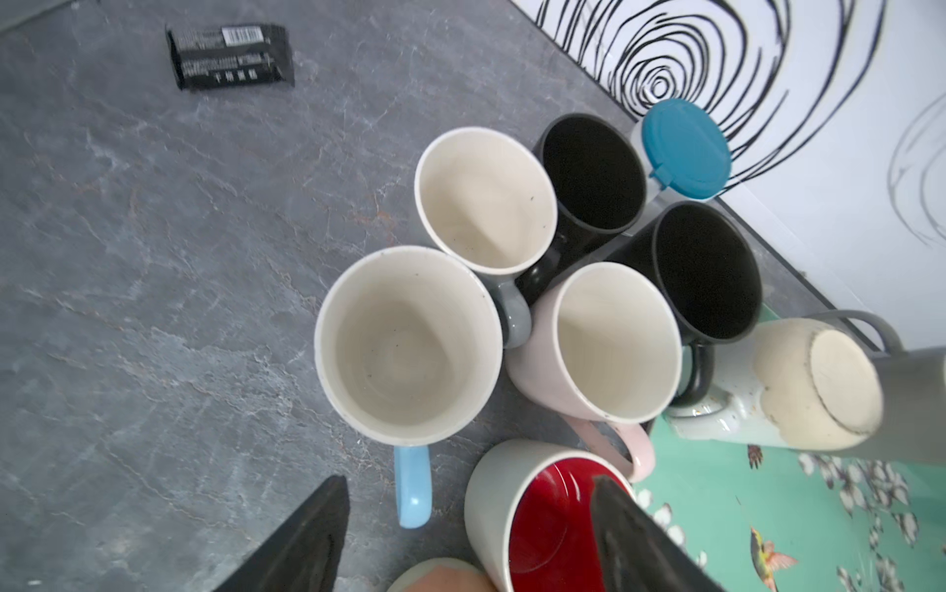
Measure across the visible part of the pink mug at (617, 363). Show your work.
Actual span ≈ 8.4 cm
Edges: (540, 298), (667, 405)
Span in the image = √((667 − 540)² + (405 − 298)²) = 166 px
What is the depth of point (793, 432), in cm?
22.3
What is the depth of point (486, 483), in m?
0.204
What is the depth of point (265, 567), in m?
0.062
